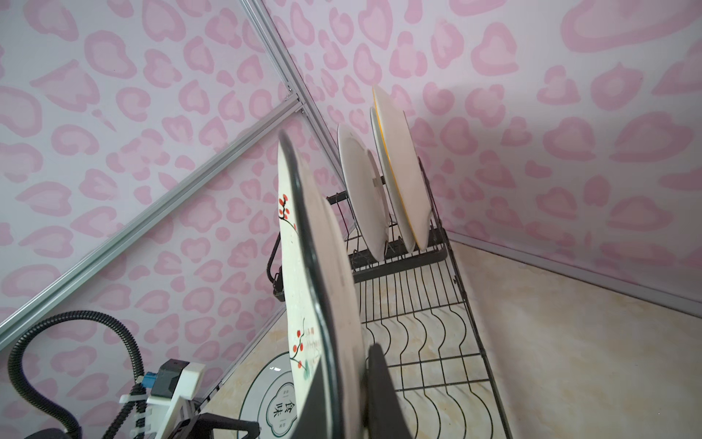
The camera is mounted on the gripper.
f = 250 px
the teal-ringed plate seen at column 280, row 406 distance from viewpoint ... 52 centimetres.
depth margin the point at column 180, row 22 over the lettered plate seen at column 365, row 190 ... 21 centimetres.
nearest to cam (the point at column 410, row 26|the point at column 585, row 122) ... The point at column 585, row 122.
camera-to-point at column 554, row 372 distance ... 36 centimetres.
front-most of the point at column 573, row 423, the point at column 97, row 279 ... The point at column 573, row 423.
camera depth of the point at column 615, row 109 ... 29 centimetres.
